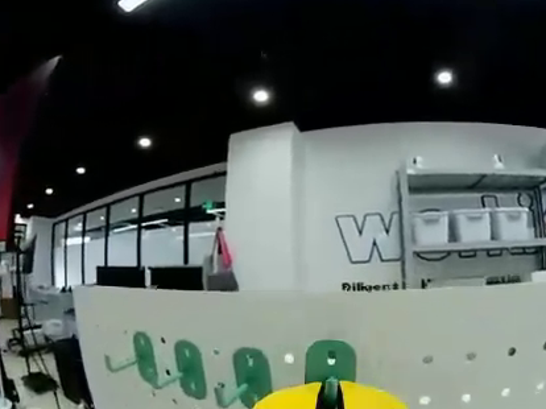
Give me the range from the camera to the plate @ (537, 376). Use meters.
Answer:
0.079 meters.
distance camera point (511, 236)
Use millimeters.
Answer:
1466 millimeters.
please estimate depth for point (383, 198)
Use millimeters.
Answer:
2476 millimeters.
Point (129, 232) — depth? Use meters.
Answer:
4.318 meters.
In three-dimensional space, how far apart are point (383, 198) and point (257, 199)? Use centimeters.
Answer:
118.1 centimeters.
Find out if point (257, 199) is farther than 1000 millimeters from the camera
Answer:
Yes.
